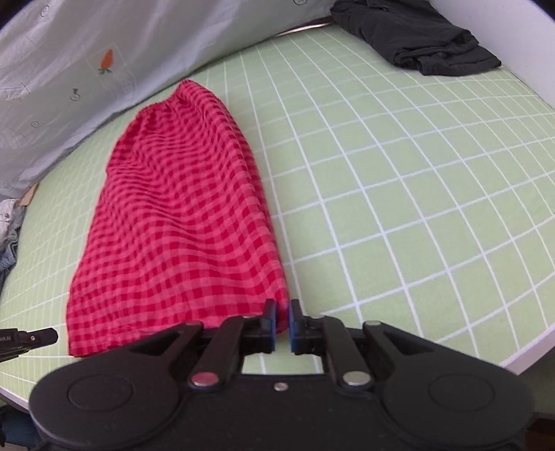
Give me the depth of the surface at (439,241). 17.2 centimetres from the camera.
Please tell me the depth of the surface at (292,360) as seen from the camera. Somewhere near 16.2 centimetres.
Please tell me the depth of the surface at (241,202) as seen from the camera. It's roughly 21.1 centimetres from the lens.
